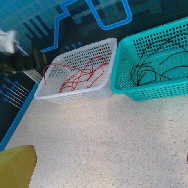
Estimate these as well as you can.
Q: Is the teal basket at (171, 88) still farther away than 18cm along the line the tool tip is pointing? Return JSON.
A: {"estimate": true}
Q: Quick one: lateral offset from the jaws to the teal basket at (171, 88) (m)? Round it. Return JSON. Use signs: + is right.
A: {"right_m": 0.16}
